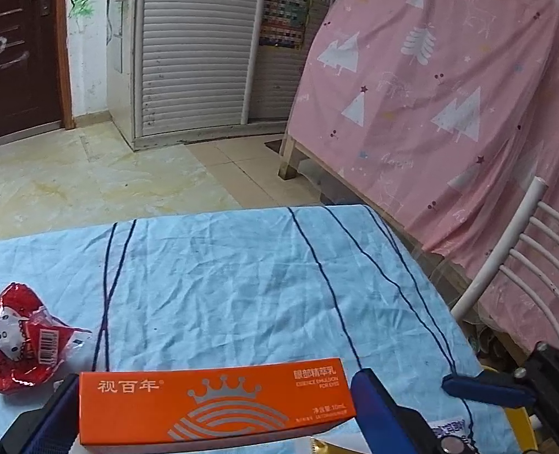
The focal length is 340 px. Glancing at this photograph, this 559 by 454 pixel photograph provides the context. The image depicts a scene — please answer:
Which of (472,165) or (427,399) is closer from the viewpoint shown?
(427,399)

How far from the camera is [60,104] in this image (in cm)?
188.7

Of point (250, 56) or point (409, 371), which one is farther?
point (250, 56)

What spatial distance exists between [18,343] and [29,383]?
0.078 feet

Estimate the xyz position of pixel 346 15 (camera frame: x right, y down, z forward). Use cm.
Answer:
(35.6, -100.3, 135.7)

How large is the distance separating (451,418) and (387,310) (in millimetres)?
100

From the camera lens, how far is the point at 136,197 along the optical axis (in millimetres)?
1507

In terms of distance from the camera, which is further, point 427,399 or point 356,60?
point 356,60

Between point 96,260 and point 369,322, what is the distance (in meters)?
0.211

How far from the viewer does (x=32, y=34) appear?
1.471 meters

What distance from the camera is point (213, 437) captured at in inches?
3.15

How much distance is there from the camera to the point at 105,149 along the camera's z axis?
5.976 ft

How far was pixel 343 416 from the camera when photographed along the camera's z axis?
96 mm

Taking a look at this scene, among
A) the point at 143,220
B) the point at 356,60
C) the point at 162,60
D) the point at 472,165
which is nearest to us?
the point at 143,220

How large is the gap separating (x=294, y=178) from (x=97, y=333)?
180.1cm

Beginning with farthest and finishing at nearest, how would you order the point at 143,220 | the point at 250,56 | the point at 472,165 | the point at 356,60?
1. the point at 250,56
2. the point at 356,60
3. the point at 472,165
4. the point at 143,220

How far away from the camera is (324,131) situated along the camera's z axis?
1556mm

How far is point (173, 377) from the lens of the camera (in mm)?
91

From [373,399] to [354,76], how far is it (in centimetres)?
151.6

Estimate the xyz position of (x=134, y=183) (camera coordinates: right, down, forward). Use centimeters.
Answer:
(-72.0, -23.9, 159.7)

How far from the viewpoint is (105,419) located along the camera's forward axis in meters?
0.073

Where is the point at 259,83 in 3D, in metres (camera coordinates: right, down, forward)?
(-0.095, -0.963, 2.129)

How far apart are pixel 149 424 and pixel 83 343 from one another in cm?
12.7
